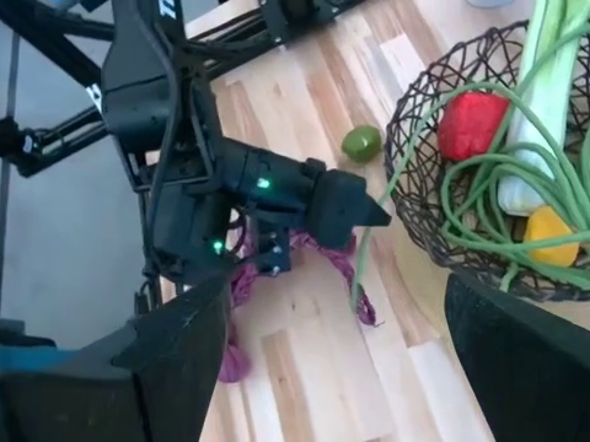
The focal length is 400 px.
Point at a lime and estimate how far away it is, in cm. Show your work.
Pixel: (361, 143)
Opposite edges: (349, 157), (377, 129)
Size in the image = √((377 - 349)² + (157 - 129)²) = 40 px
Actual size ≈ 5.5 cm
Depth = focal length × actual size / size in the image = 400 × 5.5 / 40 = 55.0 cm
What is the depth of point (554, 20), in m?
0.409
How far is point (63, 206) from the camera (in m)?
2.256
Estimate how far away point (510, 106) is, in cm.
42.8
